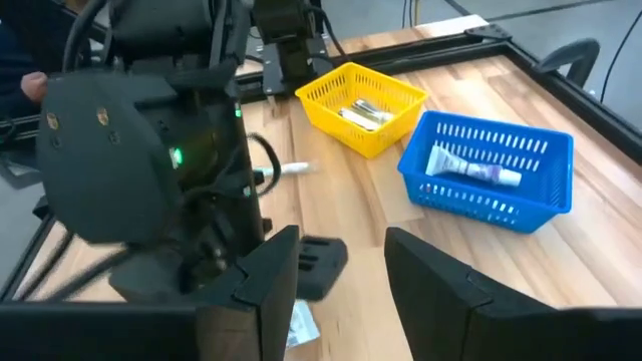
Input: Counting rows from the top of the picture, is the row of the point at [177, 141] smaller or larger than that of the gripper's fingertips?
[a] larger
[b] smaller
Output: b
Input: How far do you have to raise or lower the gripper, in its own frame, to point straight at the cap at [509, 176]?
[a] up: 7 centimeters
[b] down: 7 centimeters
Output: b
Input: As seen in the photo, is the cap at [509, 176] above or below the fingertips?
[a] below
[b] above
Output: b
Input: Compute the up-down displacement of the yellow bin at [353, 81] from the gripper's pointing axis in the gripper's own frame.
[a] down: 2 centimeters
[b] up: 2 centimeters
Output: b
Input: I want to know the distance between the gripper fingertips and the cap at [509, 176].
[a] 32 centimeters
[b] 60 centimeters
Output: a
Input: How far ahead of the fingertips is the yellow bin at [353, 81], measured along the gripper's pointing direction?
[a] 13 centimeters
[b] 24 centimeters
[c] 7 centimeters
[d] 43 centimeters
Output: d
